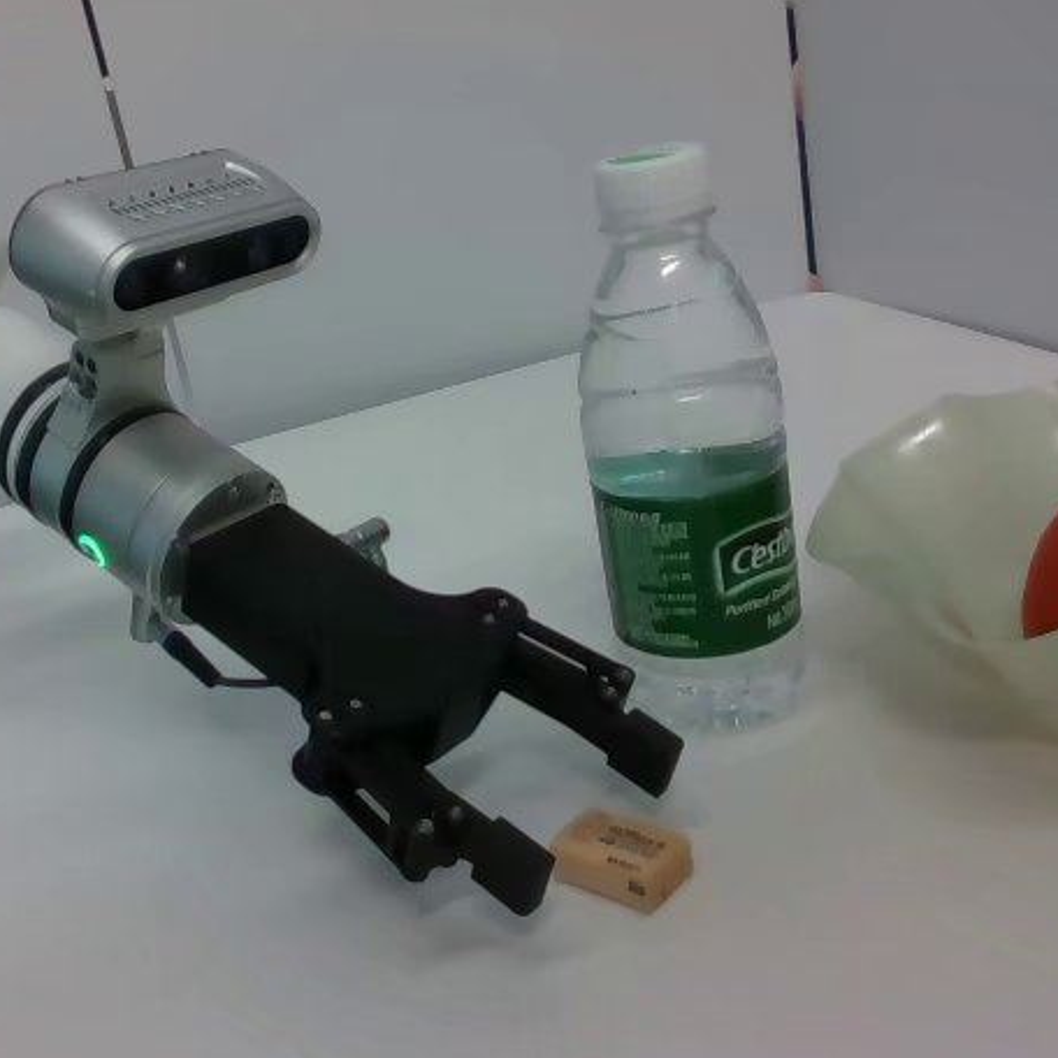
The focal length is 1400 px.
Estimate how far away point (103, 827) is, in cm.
46.8
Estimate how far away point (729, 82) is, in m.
0.850
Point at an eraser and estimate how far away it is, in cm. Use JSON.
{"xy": [625, 861], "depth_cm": 37.5}
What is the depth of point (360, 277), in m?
0.847
